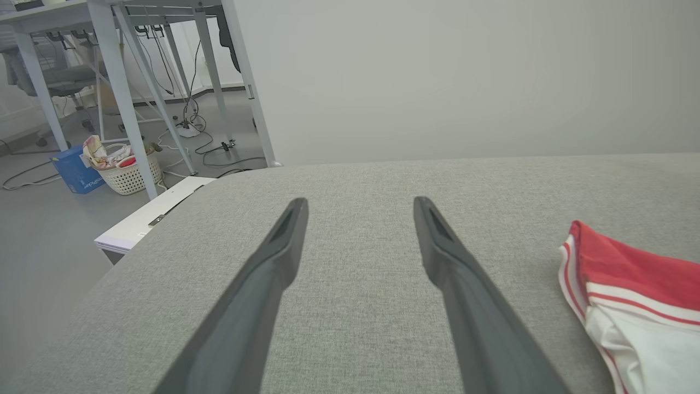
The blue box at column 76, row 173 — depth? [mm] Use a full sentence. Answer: The blue box at column 76, row 173 lies at roughly 1241 mm from the camera.
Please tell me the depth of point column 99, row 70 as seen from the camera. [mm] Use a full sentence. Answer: The camera sees point column 99, row 70 at a depth of 1802 mm.
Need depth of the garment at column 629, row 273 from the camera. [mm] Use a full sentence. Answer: The z-distance from the camera to the garment at column 629, row 273 is 187 mm.
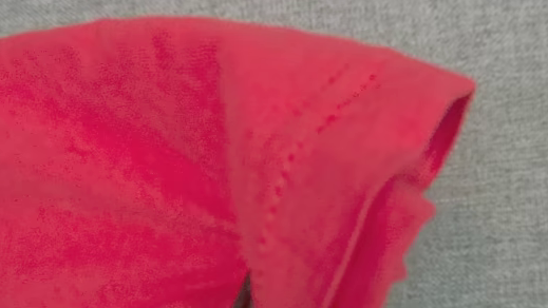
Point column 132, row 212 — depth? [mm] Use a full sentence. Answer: Point column 132, row 212 lies at roughly 126 mm from the camera.
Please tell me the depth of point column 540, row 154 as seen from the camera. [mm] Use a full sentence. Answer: The camera sees point column 540, row 154 at a depth of 116 mm.
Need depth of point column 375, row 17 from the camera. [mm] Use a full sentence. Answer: The z-distance from the camera to point column 375, row 17 is 123 mm.
